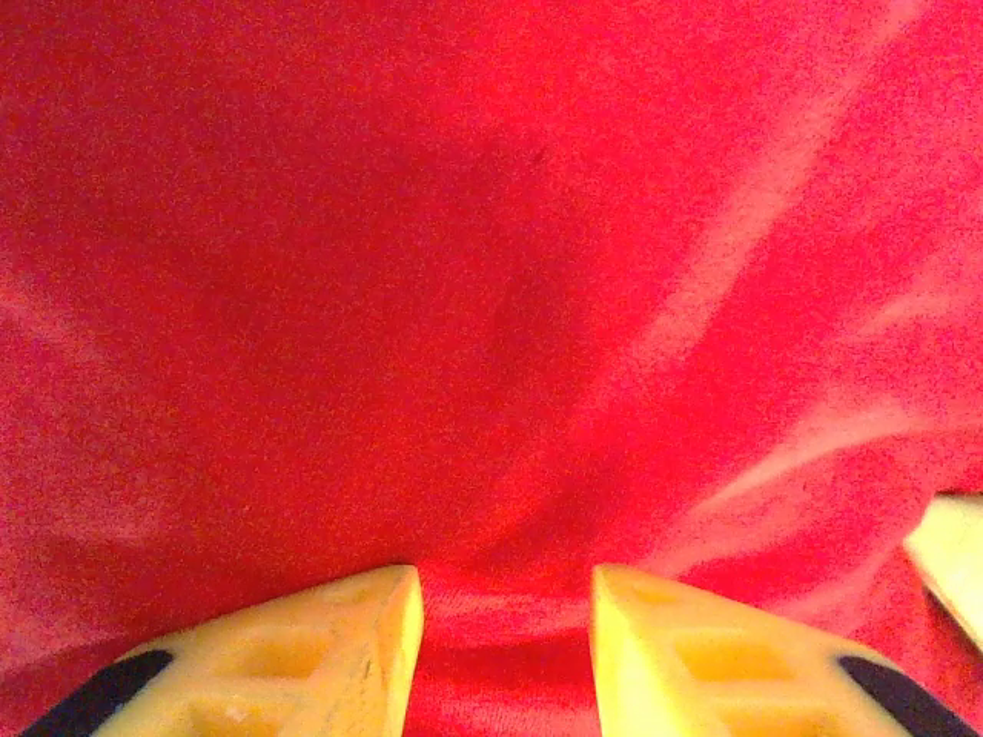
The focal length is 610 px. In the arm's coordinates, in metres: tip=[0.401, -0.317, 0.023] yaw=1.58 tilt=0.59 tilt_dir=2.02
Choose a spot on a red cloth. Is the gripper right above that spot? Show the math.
Red cloth: at (503, 298)
Spot straight below the gripper: (498, 556)
Offset right in the picture ≈ -0.005 m
Offset up in the picture ≈ 0.042 m
Picture right, in the arm's axes = (cos(yaw), sin(yaw)) = (cos(1.58), sin(1.58)) = (-0.009, 1.000)
Picture up, in the arm's axes = (-sin(yaw), cos(yaw)) = (-1.000, -0.009)
Move = offset right × picture right + offset up × picture up = -0.005 × (-0.009, 1.000) + 0.042 × (-1.000, -0.009) = (-0.042, -0.005) m
Goal = tip + move = (0.401, -0.317) + (-0.042, -0.005) = (0.359, -0.322) m
Distance to move = √((-0.042)² + (-0.005)²) = 0.042 m
Lined up (within 0.02 m)? 0.042 ≥ 0.02, so no
